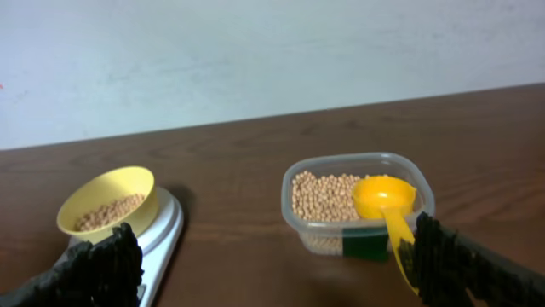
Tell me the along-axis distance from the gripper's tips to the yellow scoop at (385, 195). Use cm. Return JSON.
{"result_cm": 19.7}
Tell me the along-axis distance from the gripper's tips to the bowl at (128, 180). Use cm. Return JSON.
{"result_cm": 27.4}
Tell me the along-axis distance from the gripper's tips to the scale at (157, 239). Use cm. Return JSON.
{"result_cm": 19.8}
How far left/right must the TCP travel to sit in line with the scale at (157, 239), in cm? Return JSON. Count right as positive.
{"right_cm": -14.3}
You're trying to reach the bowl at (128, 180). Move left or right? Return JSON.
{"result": "left"}
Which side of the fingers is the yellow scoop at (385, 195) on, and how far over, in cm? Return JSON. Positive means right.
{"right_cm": 13.1}
